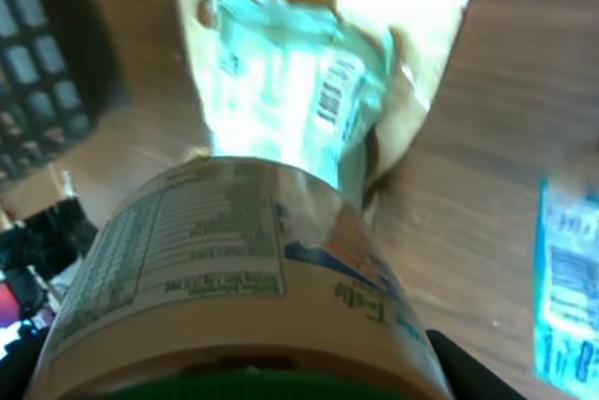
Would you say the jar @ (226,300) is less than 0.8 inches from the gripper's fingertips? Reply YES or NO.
NO
